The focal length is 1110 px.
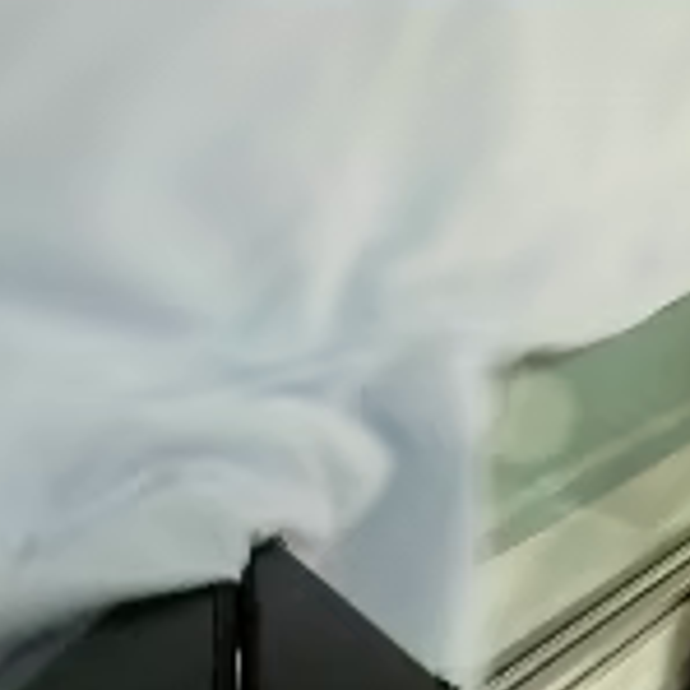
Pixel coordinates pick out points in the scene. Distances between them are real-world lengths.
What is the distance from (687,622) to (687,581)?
0.03 meters

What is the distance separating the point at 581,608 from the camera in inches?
16.53

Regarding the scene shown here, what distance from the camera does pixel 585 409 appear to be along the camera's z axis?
1.165ft

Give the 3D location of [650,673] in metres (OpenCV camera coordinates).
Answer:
(0.135, 0.146, 0.499)

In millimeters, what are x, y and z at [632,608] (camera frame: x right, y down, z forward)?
(114, 105, 448)

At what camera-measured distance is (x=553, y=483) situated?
0.36 metres

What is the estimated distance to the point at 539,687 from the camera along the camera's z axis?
407 millimetres

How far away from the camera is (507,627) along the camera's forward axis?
0.38 metres

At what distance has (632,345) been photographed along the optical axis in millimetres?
360

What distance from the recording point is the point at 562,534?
1.247ft

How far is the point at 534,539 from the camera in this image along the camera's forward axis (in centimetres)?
36.6

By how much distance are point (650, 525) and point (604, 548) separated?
3.3cm

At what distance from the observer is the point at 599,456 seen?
0.38 meters

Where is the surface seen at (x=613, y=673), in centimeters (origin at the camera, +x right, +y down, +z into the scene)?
(11.1, 13.6, 46.5)
